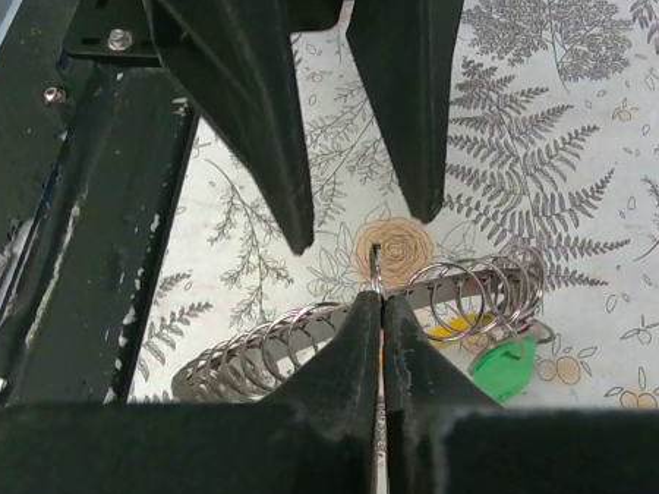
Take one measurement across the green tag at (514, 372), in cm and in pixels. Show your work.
Physical span ~ 2.1 cm
Endpoints: (492, 350), (527, 385)
Apparent span = sqrt((527 - 492)**2 + (385 - 350)**2) = 49 px
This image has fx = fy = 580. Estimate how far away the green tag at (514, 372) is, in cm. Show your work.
Depth = focal length * physical span / apparent span = 580 * 2.1 / 49 = 24.9 cm
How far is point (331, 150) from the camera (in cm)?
31.2
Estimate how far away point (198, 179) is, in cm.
30.2
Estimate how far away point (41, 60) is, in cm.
33.2
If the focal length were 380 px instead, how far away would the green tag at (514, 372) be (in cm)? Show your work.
Depth = focal length * physical span / apparent span = 380 * 2.1 / 49 = 16.3 cm
